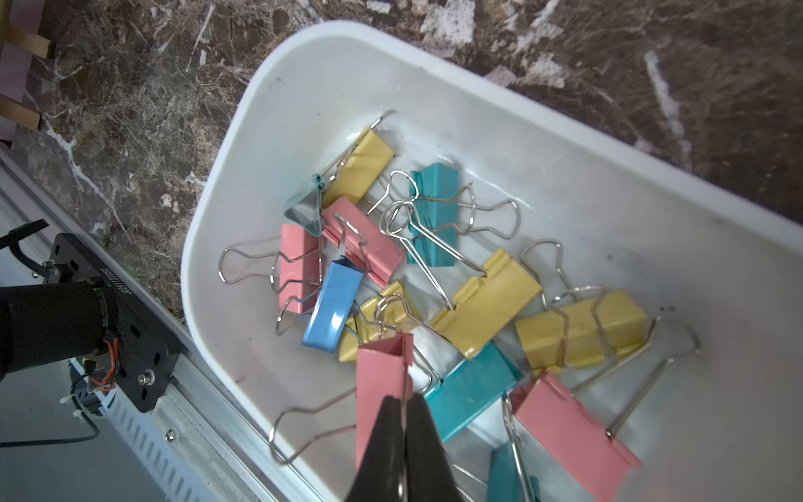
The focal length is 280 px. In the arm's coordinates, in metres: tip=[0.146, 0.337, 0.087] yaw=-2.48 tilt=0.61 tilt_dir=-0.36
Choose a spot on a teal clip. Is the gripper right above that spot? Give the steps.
Teal clip: pixel (481, 379)
Spot straight below the gripper: (444, 351)
Offset right in the image ~ 0.021 m
Offset up in the image ~ -0.007 m
Image right, in the arm's axes = (cos(yaw), sin(yaw)) = (cos(-2.48), sin(-2.48)) = (-0.789, -0.614)
Image up, in the arm's axes = (-sin(yaw), cos(yaw)) = (0.614, -0.789)
Move = offset right * image right + offset up * image up = 0.021 * (-0.789, -0.614) + (-0.007) * (0.614, -0.789) = (-0.021, -0.007) m
New position = tip + move = (0.146, 0.337) + (-0.021, -0.007) = (0.125, 0.330) m
Length of the move = sqrt((-0.021)**2 + (-0.007)**2) = 0.022 m
Lined up (within 0.02 m)? 0.022 >= 0.02, so no
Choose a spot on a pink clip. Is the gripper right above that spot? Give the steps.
Pink clip: pixel (369, 244)
Spot straight below the gripper: (444, 351)
Offset right in the image ~ -0.036 m
Offset up in the image ~ 0.057 m
Image right, in the arm's axes = (cos(yaw), sin(yaw)) = (cos(-2.48), sin(-2.48)) = (-0.789, -0.614)
Image up, in the arm's axes = (-sin(yaw), cos(yaw)) = (0.614, -0.789)
Move = offset right * image right + offset up * image up = -0.036 * (-0.789, -0.614) + 0.057 * (0.614, -0.789) = (0.063, -0.023) m
New position = tip + move = (0.146, 0.337) + (0.063, -0.023) = (0.209, 0.314) m
Length of the move = sqrt(0.063**2 + (-0.023)**2) = 0.067 m
Lined up (within 0.02 m)? 0.067 >= 0.02, so no
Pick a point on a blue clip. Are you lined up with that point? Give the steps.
Blue clip: pixel (344, 276)
Spot straight below the gripper: (444, 351)
Offset right in the image ~ -0.053 m
Offset up in the image ~ 0.040 m
Image right, in the arm's axes = (cos(yaw), sin(yaw)) = (cos(-2.48), sin(-2.48)) = (-0.789, -0.614)
Image up, in the arm's axes = (-sin(yaw), cos(yaw)) = (0.614, -0.789)
Move = offset right * image right + offset up * image up = -0.053 * (-0.789, -0.614) + 0.040 * (0.614, -0.789) = (0.066, 0.001) m
New position = tip + move = (0.146, 0.337) + (0.066, 0.001) = (0.212, 0.338) m
Length of the move = sqrt(0.066**2 + 0.001**2) = 0.066 m
Lined up (within 0.02 m)? 0.066 >= 0.02, so no
